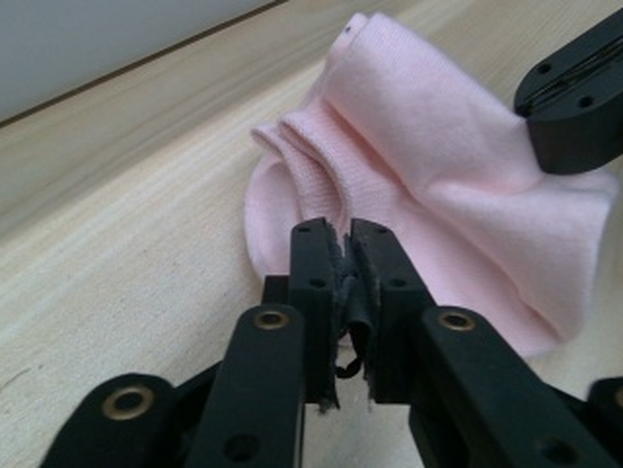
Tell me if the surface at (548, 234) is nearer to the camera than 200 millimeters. yes
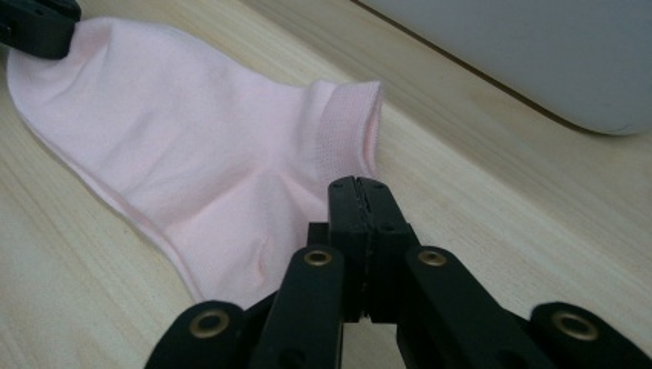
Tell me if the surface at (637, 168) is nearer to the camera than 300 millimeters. yes
